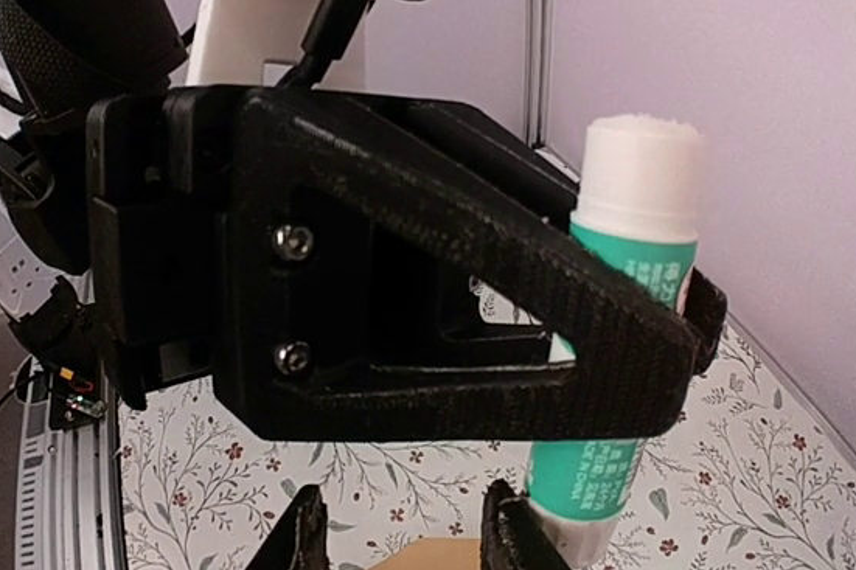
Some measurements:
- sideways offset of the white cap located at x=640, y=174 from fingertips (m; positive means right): +0.03
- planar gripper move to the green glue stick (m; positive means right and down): [+0.03, -0.06]
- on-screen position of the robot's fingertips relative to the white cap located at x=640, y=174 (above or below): below
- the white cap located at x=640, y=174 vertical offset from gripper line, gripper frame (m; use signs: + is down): -0.07
